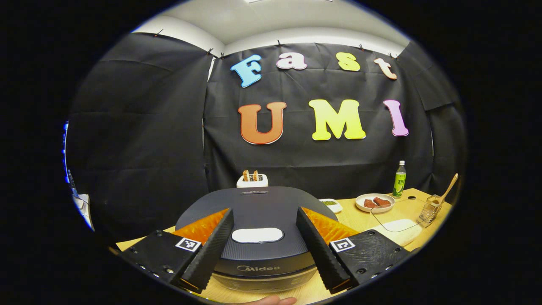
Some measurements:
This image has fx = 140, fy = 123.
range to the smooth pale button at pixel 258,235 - 0.118 metres
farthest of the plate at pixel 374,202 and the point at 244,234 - The plate at pixel 374,202
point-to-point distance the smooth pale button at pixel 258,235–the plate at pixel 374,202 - 0.601 metres
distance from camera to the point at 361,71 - 0.624 metres
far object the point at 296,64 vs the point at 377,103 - The point at 296,64
